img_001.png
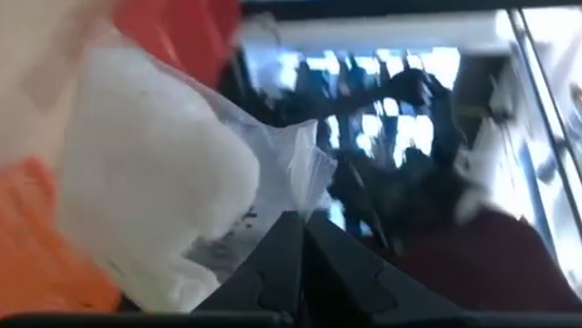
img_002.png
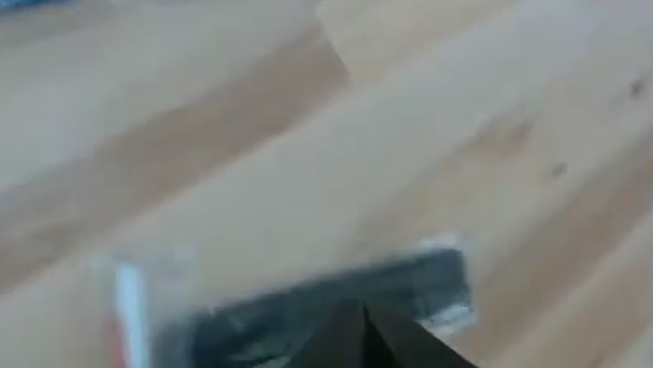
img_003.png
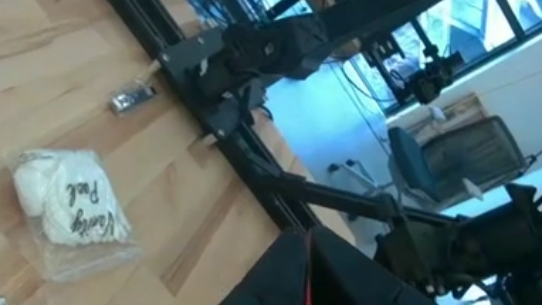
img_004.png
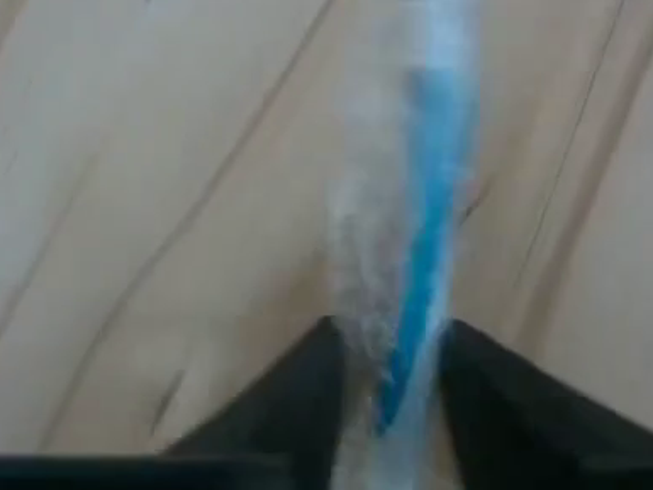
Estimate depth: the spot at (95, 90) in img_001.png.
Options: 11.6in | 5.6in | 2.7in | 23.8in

5.6in

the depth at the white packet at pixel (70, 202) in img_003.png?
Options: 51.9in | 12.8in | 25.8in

12.8in

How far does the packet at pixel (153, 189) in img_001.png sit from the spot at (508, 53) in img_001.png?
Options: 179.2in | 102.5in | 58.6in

179.2in

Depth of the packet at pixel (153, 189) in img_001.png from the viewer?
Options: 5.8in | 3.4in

5.8in

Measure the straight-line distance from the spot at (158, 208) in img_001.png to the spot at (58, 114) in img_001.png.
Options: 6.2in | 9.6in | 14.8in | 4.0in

9.6in

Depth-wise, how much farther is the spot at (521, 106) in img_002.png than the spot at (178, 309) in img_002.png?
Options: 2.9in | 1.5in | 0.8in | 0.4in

2.9in

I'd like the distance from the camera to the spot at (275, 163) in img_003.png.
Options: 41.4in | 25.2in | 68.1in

25.2in

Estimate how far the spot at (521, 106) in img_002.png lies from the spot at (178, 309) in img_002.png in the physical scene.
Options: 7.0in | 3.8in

7.0in

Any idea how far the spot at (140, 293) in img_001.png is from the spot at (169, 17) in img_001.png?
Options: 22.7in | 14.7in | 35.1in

14.7in

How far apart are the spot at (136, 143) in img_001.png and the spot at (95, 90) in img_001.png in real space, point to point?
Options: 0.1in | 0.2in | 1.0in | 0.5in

1.0in

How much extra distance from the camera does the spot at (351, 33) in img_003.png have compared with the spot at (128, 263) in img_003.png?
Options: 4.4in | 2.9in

4.4in

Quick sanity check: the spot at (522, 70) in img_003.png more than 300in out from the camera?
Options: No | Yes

No

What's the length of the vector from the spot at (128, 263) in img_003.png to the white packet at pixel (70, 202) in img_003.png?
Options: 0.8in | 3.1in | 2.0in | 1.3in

3.1in

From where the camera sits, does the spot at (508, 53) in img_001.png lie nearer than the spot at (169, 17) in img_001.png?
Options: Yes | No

No

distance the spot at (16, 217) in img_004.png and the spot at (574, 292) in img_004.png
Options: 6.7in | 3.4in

3.4in

